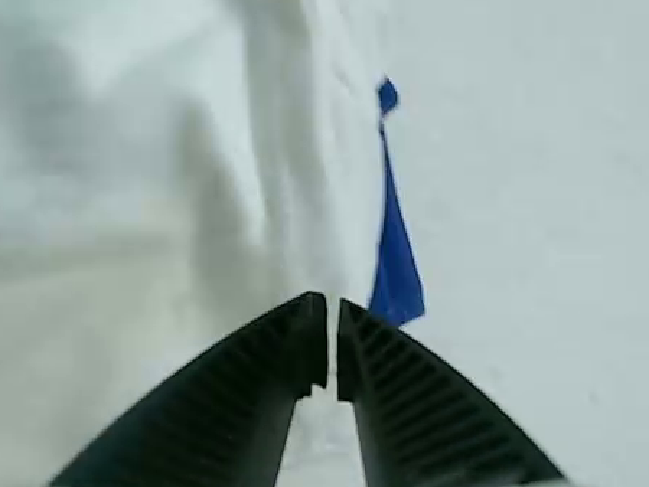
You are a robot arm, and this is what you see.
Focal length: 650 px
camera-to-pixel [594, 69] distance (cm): 27.7
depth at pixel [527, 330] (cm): 26.7
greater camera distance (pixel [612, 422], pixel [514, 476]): pixel [612, 422]
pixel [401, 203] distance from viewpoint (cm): 25.6
